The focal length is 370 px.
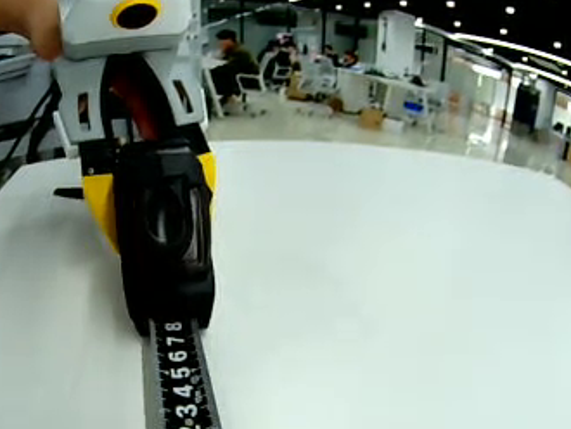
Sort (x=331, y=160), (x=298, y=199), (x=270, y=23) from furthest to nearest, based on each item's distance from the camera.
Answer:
1. (x=270, y=23)
2. (x=331, y=160)
3. (x=298, y=199)

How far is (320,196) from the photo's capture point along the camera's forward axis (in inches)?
15.00

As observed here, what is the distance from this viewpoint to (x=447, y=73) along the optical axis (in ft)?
16.658

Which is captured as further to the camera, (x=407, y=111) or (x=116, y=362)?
(x=407, y=111)

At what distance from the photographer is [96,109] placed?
0.209m

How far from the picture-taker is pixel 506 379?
169 millimetres

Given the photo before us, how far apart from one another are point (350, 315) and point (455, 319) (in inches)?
2.98

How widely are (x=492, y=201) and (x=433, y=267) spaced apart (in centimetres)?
25.4

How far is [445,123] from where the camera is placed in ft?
15.443

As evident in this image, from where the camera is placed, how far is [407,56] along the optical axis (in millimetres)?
5127

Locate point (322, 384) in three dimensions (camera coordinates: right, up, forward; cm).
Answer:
(2.1, -8.0, 16.2)

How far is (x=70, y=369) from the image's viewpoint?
0.477 ft

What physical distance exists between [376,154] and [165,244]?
18.24 inches

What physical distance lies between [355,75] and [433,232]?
4856 mm

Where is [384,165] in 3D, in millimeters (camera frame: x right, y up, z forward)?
(145, 73, 517)

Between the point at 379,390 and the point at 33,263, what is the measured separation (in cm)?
24.7

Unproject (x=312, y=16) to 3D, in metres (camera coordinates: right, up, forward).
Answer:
(0.601, 3.258, 5.432)

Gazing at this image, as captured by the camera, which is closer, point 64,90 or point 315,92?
point 64,90

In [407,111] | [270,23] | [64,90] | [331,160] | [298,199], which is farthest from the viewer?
[270,23]

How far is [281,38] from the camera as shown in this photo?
17.724 ft

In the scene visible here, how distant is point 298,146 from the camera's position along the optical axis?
0.559m

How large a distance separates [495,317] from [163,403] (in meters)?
0.221
